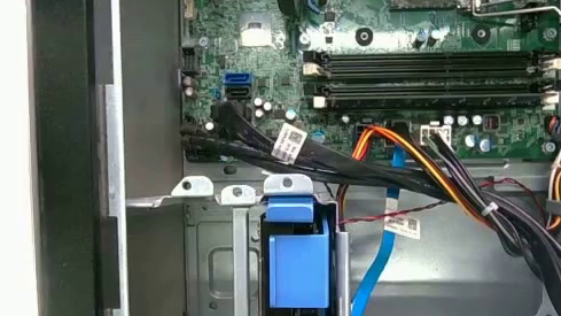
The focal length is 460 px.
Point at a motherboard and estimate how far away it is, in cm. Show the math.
Location: (334, 28)
Endpoints: (182, 40), (559, 40)
Size in the image = 559 - 182 = 377 px
Actual size ≈ 24.4 cm
Distance = focal length × actual size / size in the image = 460 × 24.4 / 377 = 29.8 cm
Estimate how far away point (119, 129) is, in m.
0.154
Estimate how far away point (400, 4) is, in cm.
29.2
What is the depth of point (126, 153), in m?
0.159
